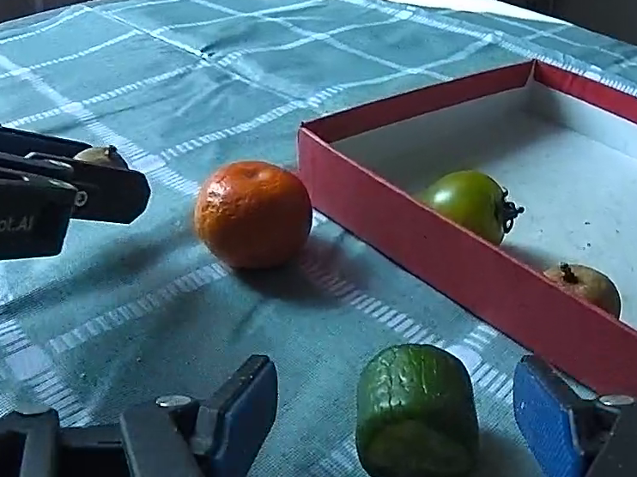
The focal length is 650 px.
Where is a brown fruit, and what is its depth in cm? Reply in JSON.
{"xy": [586, 288], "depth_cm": 20.2}
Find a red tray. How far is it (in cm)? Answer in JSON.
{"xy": [404, 202], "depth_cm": 22.7}
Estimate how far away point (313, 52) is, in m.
0.452
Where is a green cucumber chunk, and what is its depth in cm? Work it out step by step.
Position in the image: (417, 431)
Opposite edges: (357, 419), (476, 419)
Apparent span = 476 - 357 = 119 px
Physical span ≈ 3.0 cm
Depth = focal length × physical span / apparent span = 650 × 3.0 / 119 = 16.4 cm
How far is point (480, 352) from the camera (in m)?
0.212
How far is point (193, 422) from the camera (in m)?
0.093
